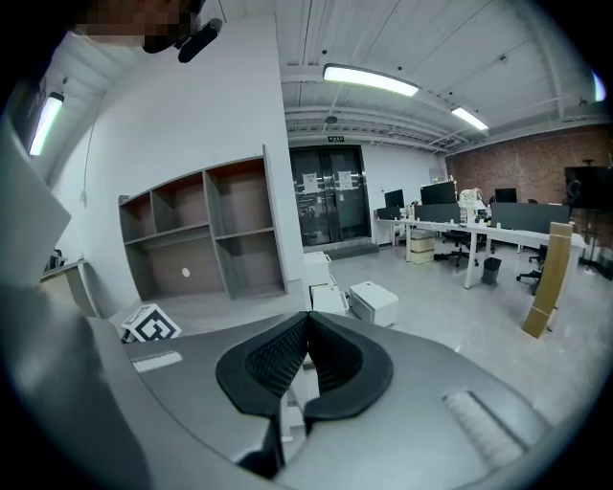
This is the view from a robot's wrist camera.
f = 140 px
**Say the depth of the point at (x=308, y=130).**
Roughly 264.5 centimeters.

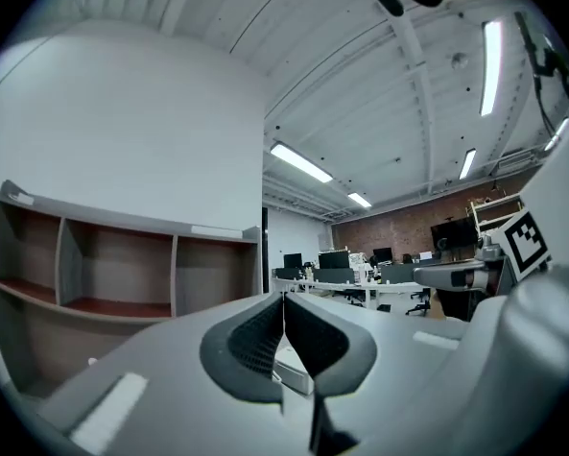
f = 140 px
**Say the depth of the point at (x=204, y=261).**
Roughly 45.5 centimeters.

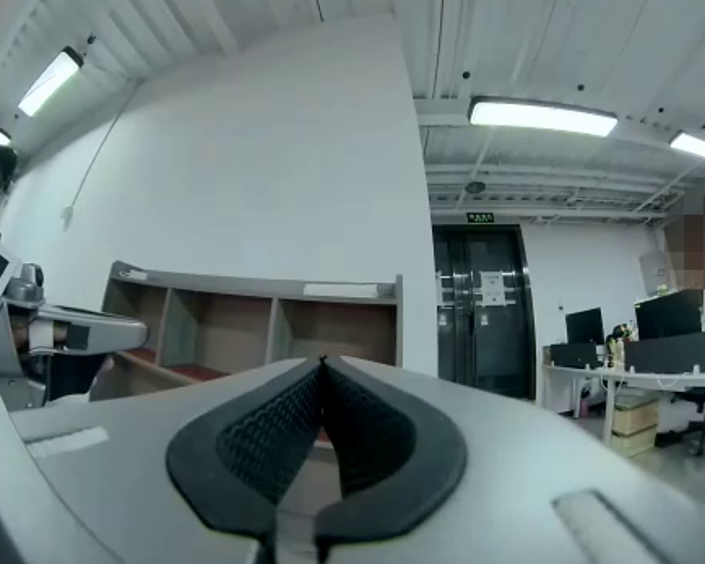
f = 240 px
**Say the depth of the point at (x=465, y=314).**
Roughly 319.6 centimeters.

